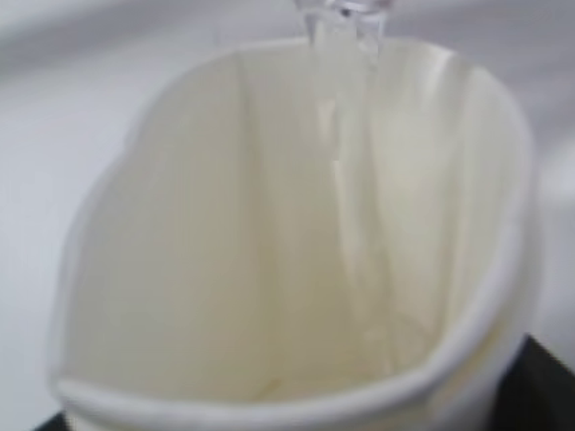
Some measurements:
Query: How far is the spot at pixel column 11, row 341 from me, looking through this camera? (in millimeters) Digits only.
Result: 273
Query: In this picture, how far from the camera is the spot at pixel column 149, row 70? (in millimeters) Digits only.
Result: 387
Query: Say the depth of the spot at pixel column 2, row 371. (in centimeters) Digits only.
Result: 26.4
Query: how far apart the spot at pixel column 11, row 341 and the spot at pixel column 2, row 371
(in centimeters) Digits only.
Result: 1.3
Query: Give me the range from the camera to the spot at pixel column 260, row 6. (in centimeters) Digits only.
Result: 40.3
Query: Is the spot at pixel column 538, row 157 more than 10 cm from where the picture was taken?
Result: yes
